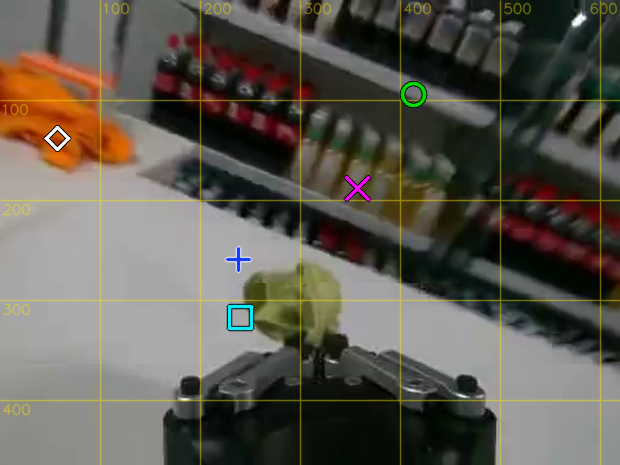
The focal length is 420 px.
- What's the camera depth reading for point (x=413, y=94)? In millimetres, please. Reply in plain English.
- Relative to the camera, point (x=413, y=94) sits at a depth of 1063 mm.
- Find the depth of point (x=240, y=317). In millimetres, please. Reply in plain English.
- The camera is separated from point (x=240, y=317) by 426 mm.
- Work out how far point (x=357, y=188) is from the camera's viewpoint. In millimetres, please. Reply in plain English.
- In this image, the depth of point (x=357, y=188) is roughly 1140 mm.
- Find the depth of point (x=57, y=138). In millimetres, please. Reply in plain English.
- Along the camera's viewing axis, point (x=57, y=138) is 591 mm out.
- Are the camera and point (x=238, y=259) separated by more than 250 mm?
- Yes
